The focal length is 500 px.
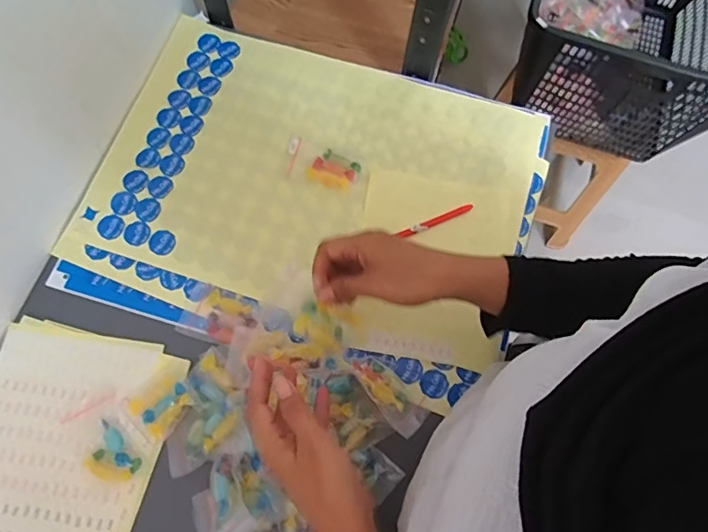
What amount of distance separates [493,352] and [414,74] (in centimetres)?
33.8

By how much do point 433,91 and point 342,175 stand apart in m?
0.154

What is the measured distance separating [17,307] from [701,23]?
4.047 feet

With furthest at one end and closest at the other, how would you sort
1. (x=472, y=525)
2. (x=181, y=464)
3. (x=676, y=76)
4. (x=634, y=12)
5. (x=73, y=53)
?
(x=634, y=12), (x=676, y=76), (x=73, y=53), (x=181, y=464), (x=472, y=525)

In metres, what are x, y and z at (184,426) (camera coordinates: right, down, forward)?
(-0.161, 0.153, 0.470)

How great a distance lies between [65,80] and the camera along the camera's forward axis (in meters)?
0.523

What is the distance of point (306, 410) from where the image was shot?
0.370 metres

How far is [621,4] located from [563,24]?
132mm

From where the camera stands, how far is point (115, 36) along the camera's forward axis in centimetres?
53.8

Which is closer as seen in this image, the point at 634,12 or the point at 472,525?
the point at 472,525

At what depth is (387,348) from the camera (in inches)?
20.14

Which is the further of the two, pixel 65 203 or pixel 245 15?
pixel 245 15

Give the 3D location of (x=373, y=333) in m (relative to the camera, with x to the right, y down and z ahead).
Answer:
(0.020, 0.069, 0.515)

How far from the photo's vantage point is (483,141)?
22.78 inches

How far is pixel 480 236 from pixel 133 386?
0.390 metres

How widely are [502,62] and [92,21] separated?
1.224 metres

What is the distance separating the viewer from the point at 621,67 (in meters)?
0.786

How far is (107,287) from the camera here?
0.515 m

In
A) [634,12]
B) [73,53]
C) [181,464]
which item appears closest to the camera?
[181,464]

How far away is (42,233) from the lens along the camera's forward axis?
1.700 ft

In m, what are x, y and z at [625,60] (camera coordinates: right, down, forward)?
(0.403, -0.305, 0.747)

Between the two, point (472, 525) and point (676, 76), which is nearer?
point (472, 525)

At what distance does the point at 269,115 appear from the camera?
1.936 feet
